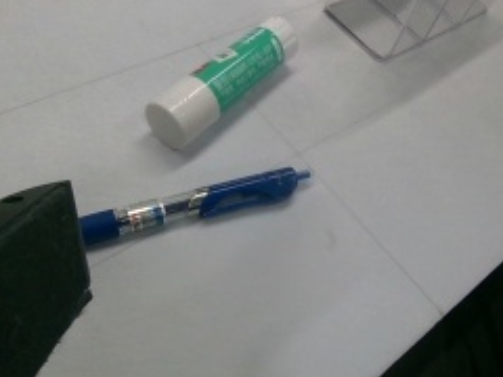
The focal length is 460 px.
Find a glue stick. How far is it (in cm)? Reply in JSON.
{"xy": [185, 109], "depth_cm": 20.9}
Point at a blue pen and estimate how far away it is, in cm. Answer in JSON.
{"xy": [267, 187], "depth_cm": 21.5}
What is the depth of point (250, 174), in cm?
22.6
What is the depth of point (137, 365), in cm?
17.3
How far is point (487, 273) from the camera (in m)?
0.227
